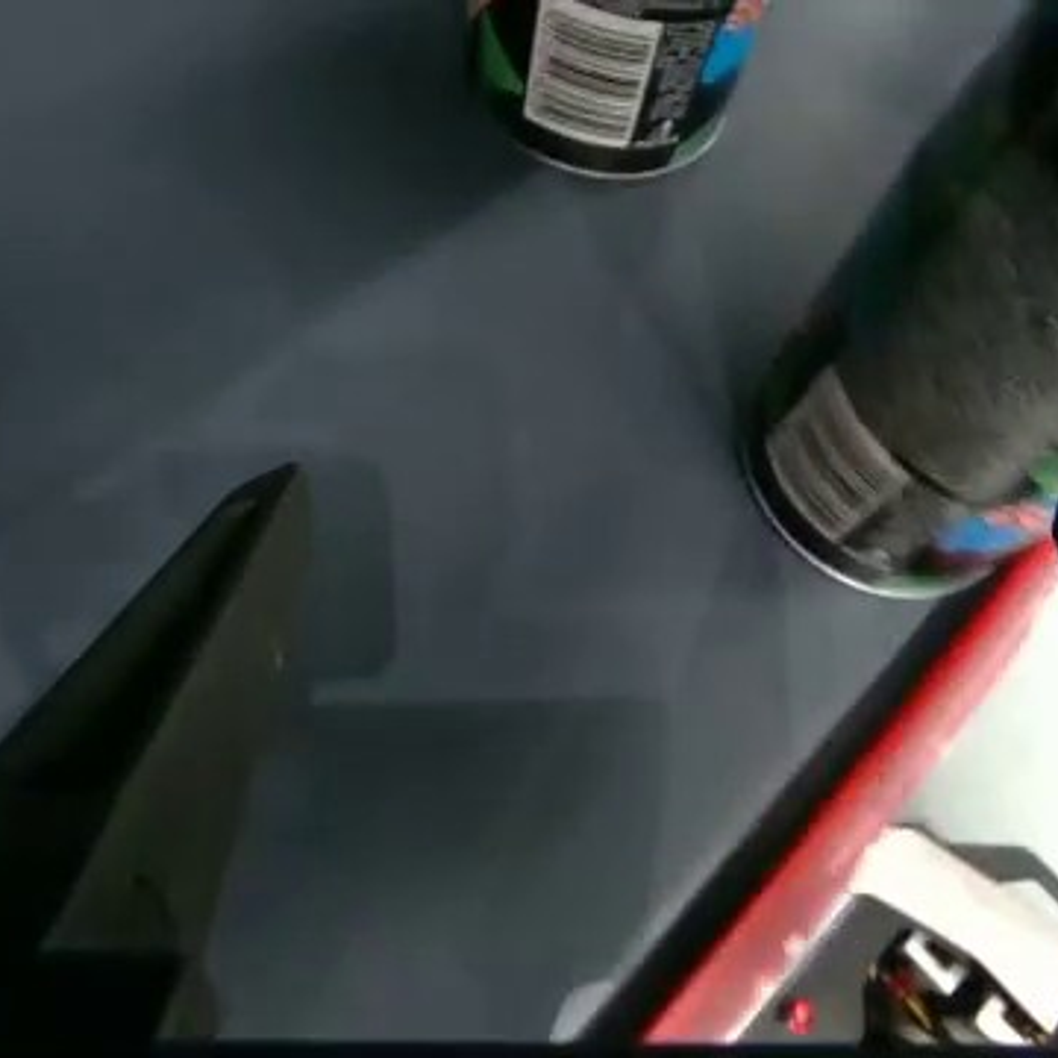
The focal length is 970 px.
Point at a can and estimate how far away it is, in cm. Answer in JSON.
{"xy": [603, 74], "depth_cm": 19.5}
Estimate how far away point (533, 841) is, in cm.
17.2
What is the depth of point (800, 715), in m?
0.189
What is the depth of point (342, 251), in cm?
20.7
